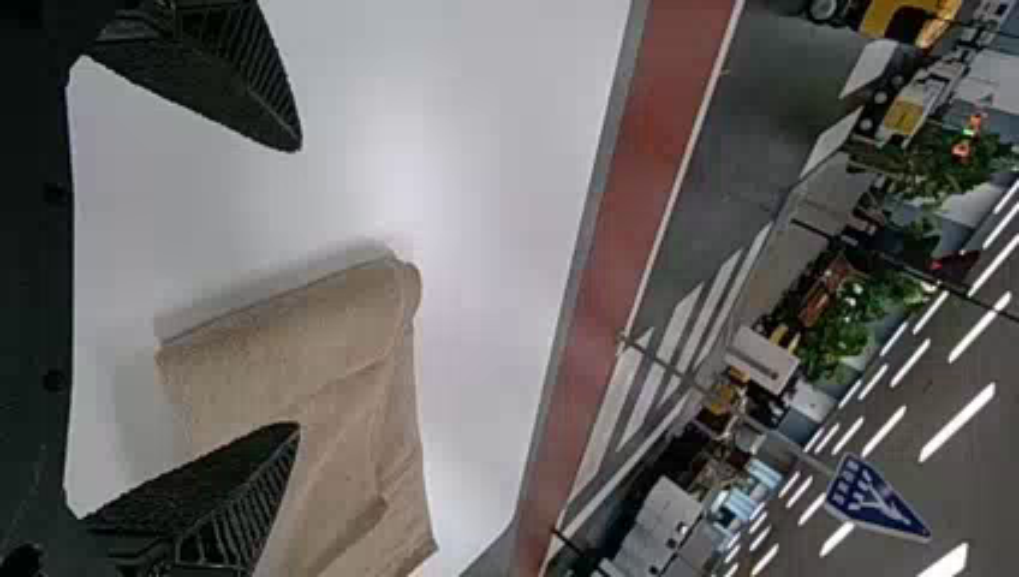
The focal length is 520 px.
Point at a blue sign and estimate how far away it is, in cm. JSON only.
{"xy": [863, 501], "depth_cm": 271.9}
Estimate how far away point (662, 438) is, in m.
6.884
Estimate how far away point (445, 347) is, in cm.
52.0
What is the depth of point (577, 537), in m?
5.959
